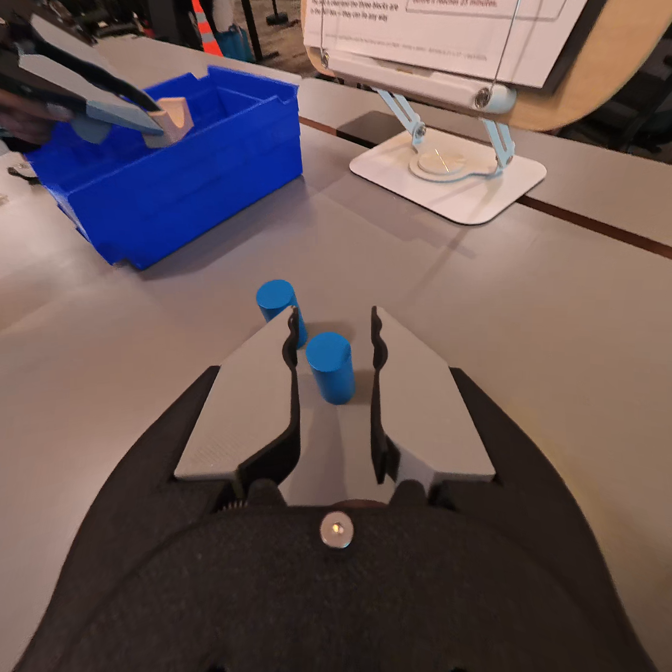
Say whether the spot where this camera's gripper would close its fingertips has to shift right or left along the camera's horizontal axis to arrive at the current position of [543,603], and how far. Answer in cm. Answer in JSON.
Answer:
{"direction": "right", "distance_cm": 3.1}

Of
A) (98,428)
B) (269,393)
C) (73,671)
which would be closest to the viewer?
(73,671)

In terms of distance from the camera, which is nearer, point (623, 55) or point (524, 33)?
point (623, 55)

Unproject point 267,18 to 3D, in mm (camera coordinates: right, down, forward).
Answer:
(-1059, -4939, 4384)

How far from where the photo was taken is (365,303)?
0.278 meters

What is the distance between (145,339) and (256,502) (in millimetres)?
285

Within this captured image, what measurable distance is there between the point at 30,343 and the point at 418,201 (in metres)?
0.460

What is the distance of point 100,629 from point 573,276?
36.1cm

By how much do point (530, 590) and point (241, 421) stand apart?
0.065 metres

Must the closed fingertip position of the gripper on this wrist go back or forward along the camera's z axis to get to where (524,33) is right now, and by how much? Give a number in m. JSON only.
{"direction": "forward", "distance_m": 0.040}

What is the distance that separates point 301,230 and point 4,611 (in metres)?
0.385

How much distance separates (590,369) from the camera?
0.219m

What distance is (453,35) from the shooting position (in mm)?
222

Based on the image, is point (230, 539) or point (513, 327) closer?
point (230, 539)

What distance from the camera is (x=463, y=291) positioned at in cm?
27.4

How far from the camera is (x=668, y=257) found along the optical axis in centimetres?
27.1

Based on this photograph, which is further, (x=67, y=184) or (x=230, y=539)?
(x=67, y=184)

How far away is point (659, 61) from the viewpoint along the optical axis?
915mm

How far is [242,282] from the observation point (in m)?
0.311

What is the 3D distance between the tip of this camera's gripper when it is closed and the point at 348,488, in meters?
0.124

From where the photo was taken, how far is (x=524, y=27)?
19.2 cm

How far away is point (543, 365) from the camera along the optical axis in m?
0.224

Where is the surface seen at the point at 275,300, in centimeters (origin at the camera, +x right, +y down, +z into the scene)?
(-4.5, -2.6, 21.0)

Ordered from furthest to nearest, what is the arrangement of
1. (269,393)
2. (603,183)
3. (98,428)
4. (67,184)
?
(67,184), (603,183), (98,428), (269,393)

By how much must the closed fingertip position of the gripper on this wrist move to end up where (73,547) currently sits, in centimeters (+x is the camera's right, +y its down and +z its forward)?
(-4.7, 5.3, -10.2)

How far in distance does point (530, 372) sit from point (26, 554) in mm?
379

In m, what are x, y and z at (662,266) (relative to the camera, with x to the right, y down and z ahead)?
(0.307, -0.065, 0.265)
